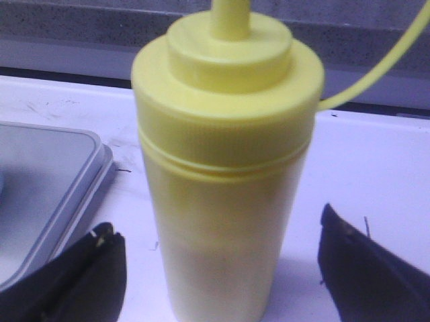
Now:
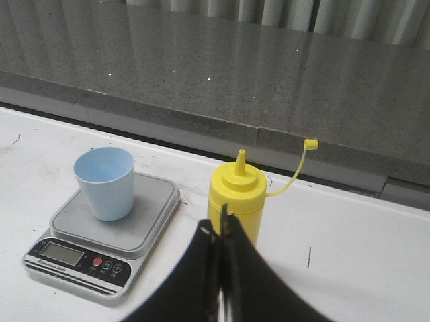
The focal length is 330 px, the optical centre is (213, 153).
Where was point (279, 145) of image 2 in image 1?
hidden
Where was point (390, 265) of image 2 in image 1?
out of view
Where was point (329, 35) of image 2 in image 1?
out of view
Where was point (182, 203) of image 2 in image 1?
[120, 171]
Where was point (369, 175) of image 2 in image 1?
out of view
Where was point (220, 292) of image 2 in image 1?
on the gripper
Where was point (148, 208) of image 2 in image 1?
[38, 189]
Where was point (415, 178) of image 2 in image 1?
out of view
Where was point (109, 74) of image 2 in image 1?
out of view
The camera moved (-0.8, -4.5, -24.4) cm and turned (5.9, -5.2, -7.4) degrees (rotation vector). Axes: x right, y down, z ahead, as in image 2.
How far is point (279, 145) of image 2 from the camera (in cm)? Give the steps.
Match in image 1: hidden, so can't triangulate
Estimated depth ≈ 57.4 cm
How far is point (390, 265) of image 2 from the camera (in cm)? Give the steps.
Match in image 1: out of view, so can't triangulate
Estimated depth ≈ 47.0 cm
